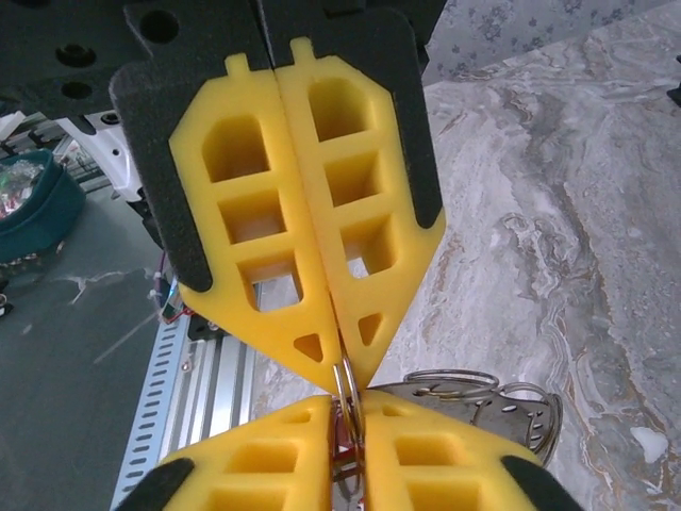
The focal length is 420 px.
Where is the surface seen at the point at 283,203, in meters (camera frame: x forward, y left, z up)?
(0.072, 0.010, 0.009)

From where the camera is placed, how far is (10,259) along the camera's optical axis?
66.4cm

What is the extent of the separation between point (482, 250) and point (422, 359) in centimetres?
12.5

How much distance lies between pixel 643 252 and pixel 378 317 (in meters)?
0.361

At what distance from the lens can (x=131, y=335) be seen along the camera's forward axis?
48.9cm

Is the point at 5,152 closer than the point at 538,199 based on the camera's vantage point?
No

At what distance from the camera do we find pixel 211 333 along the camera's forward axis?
0.440m

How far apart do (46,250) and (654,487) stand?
0.808 meters

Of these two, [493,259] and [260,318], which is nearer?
[260,318]

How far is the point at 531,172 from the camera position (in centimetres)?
44.4

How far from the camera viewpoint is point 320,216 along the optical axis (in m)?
0.073

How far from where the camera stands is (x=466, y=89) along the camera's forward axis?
58.3cm

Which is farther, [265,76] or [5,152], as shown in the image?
[5,152]

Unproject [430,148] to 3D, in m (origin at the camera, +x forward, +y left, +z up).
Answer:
(0.077, -0.016, 0.020)

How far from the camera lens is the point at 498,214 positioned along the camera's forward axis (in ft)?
1.387

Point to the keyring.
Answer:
(346, 381)

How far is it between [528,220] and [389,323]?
0.370 meters

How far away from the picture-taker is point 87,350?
1.638 feet
